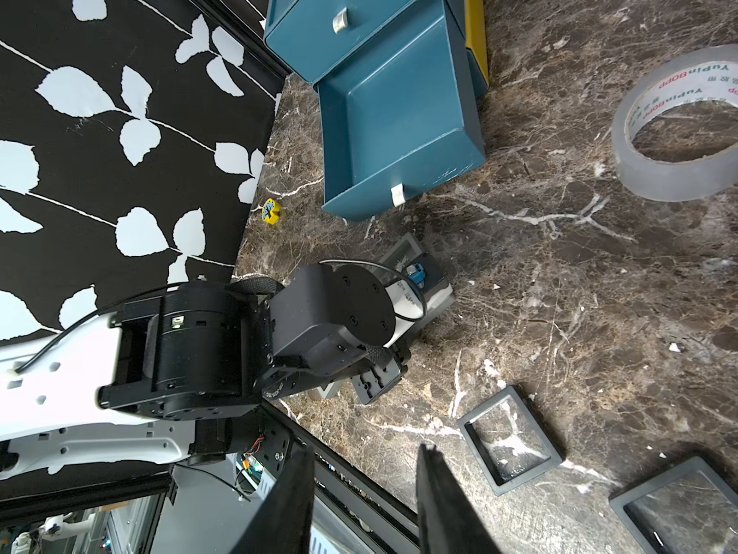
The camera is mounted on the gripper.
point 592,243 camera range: 30.7 cm
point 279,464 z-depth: 49.3 cm
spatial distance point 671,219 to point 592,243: 5.7 cm
